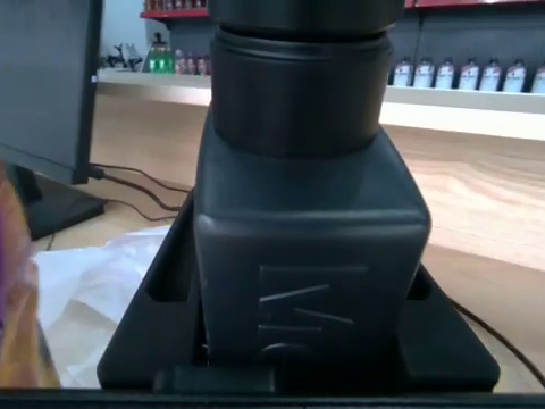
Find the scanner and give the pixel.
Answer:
(308, 250)

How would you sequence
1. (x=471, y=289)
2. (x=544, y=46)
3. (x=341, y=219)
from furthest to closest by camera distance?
(x=544, y=46)
(x=471, y=289)
(x=341, y=219)

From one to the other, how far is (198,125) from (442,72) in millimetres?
1434

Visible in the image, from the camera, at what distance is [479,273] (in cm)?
42.9

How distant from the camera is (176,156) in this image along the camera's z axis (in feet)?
1.894

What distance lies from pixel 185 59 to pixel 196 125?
1.703 m

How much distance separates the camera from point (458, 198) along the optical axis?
1.461ft

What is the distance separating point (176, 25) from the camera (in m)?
2.130

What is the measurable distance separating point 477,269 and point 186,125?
42.6cm

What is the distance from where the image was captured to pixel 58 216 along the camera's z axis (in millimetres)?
447

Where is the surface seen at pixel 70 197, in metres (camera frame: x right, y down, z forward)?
(-0.288, -0.011, 0.507)

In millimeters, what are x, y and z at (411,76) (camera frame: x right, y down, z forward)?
(619, -574, 1692)

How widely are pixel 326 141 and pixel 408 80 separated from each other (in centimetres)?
184.2

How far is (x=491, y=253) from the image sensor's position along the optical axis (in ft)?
1.489

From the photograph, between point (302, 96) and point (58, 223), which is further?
point (58, 223)

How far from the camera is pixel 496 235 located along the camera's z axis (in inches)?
17.44

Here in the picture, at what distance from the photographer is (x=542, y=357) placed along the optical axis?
32.1 cm

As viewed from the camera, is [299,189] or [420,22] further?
[420,22]
